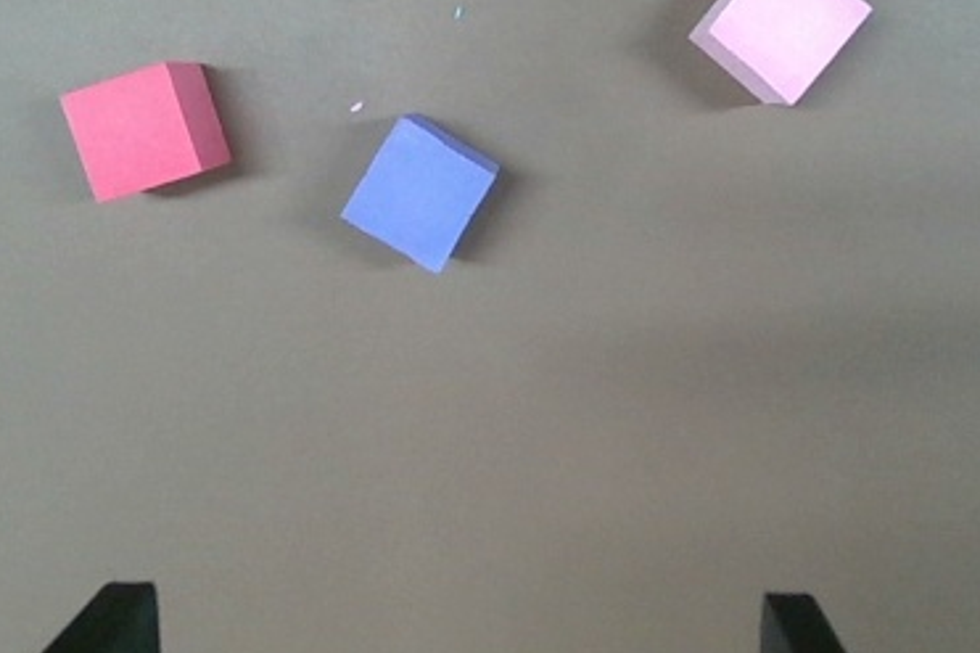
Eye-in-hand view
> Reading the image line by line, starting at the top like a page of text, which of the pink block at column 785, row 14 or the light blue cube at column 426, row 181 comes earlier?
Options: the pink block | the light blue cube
the pink block
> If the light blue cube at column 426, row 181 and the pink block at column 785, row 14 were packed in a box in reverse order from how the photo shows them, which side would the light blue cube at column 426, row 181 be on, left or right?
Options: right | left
right
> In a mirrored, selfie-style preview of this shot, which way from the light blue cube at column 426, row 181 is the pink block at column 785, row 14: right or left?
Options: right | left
left
